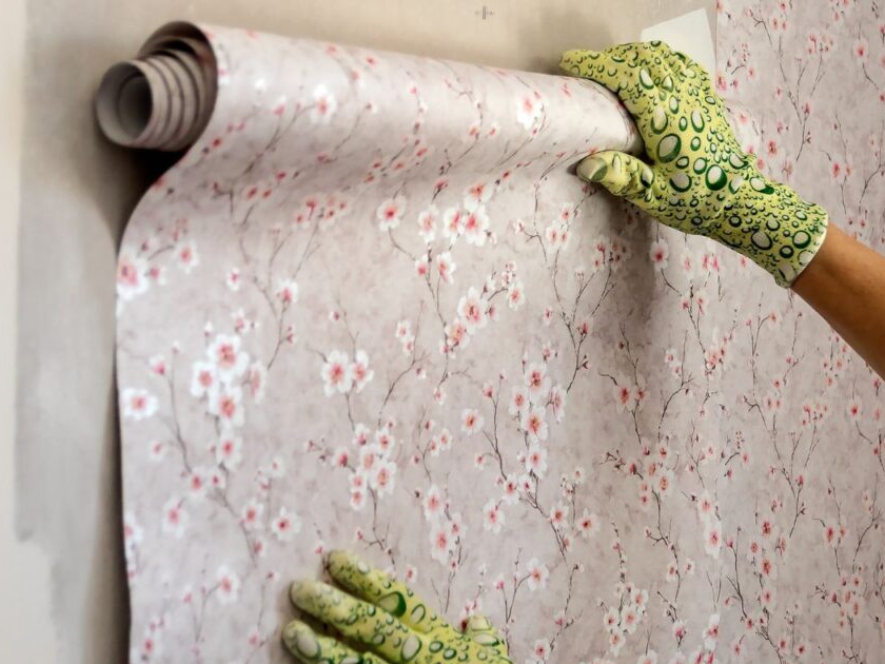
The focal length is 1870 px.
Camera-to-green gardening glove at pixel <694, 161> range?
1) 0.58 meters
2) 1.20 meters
2) 1.20 meters
